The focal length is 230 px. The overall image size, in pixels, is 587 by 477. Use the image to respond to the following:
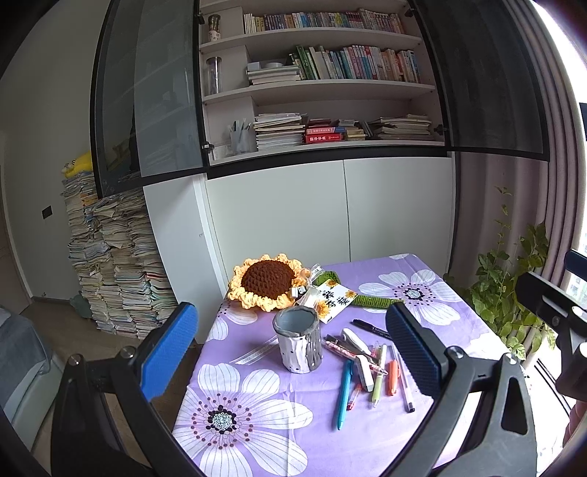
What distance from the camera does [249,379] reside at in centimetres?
32.4

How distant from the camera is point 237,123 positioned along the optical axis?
2.516ft

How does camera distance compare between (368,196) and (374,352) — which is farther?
(368,196)

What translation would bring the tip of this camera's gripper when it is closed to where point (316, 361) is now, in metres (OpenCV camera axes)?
(0.037, 0.167, 0.205)

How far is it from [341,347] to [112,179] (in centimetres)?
55.1

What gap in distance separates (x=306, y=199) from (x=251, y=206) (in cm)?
20.5

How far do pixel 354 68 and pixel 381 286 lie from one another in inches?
36.76

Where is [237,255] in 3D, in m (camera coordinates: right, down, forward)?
(-0.232, 0.064, 0.899)

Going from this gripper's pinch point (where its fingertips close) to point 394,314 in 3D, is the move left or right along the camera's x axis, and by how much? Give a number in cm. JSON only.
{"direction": "right", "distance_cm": 4.9}

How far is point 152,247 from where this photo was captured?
88.9 centimetres

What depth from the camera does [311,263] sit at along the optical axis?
3.020 feet

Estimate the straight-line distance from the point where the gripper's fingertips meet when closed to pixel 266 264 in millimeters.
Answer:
431

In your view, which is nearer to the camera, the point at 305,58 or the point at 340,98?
the point at 305,58

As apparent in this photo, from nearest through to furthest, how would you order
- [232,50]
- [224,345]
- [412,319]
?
[412,319]
[224,345]
[232,50]

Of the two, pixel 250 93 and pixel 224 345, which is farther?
pixel 250 93

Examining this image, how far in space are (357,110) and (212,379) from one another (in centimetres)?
124.1

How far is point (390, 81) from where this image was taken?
700 mm

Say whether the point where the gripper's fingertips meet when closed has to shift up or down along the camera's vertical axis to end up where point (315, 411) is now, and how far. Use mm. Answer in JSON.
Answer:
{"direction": "down", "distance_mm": 216}

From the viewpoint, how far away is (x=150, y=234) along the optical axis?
87.0cm

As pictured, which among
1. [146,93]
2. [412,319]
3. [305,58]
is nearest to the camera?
[412,319]

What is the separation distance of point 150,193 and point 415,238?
112.7 cm

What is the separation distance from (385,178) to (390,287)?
0.468 m

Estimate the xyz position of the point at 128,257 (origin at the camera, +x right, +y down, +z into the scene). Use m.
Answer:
(-0.853, 0.090, 0.920)

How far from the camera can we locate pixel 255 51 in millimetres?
757

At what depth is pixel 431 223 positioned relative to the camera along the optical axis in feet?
2.894

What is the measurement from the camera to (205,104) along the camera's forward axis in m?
0.740

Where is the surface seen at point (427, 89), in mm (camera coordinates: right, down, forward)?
(605, -682, 720)
